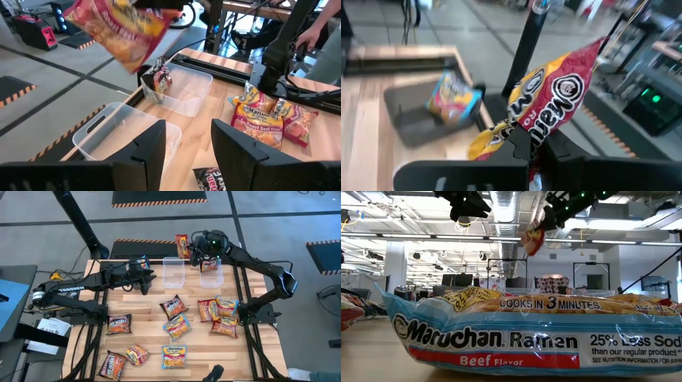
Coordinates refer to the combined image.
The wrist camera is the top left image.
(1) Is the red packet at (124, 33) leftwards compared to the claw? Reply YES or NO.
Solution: YES
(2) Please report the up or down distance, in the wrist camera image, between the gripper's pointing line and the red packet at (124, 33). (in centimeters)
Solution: up 5.8
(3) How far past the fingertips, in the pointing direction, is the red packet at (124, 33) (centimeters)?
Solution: 16.3
